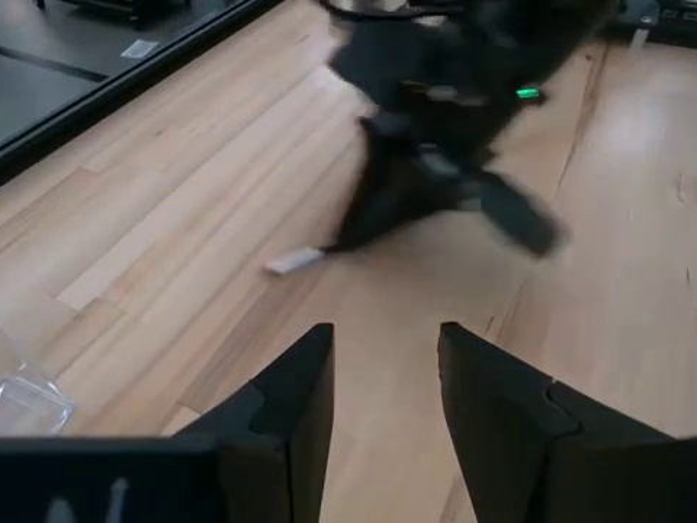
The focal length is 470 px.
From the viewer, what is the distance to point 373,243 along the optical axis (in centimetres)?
31.0

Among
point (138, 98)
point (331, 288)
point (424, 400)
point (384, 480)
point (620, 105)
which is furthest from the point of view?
point (138, 98)

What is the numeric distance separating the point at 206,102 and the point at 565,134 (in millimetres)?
318

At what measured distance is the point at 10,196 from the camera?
1.169 ft

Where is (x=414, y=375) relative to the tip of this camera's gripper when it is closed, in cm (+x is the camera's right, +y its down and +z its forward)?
(2.5, 3.9, 13.6)

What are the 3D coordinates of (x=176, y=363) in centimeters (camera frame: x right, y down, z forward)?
(-9.4, 5.6, 25.4)

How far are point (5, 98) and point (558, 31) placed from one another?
9.045ft

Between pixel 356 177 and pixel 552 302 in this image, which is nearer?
pixel 552 302

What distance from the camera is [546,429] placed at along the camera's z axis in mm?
61

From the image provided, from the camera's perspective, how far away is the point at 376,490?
20.8cm

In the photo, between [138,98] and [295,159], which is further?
[138,98]

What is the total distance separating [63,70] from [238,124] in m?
2.56

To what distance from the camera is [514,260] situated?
0.972 ft

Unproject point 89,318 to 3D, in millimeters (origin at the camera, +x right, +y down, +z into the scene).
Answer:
(-154, 34, 276)

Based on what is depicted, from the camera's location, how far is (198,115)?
0.42 meters

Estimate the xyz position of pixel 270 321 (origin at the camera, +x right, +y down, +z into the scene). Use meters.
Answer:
(-0.045, 0.035, 0.271)

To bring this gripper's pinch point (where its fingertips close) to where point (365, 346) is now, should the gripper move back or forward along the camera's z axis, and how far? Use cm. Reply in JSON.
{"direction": "forward", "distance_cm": 14.9}

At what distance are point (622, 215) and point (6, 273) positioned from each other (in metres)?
0.41

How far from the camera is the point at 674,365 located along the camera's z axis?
0.803ft

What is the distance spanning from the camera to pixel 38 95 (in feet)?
7.37

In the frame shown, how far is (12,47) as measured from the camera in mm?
2574

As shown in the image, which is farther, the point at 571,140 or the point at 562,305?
the point at 571,140

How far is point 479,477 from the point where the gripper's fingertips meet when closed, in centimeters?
3.5

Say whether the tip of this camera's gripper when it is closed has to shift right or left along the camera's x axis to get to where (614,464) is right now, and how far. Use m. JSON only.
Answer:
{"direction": "right", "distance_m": 0.018}

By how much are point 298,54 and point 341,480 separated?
0.43m

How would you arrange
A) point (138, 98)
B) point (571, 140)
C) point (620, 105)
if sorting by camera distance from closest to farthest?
1. point (571, 140)
2. point (620, 105)
3. point (138, 98)

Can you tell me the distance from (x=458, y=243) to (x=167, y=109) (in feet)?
0.98
